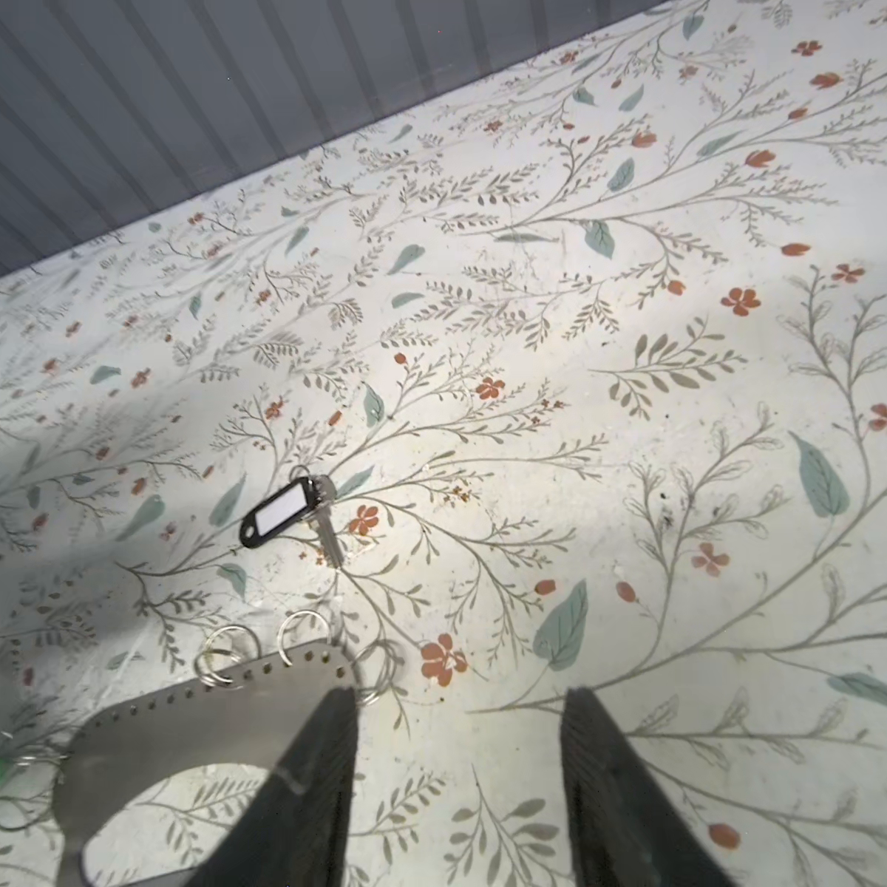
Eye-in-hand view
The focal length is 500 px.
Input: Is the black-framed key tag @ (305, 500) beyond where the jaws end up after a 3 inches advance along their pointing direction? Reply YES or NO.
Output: YES
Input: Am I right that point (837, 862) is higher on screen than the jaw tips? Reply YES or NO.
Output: NO
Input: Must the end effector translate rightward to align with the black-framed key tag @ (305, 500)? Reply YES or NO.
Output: NO
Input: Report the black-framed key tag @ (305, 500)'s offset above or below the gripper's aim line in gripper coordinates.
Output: down by 2.3 inches
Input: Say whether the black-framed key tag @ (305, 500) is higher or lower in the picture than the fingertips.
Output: higher
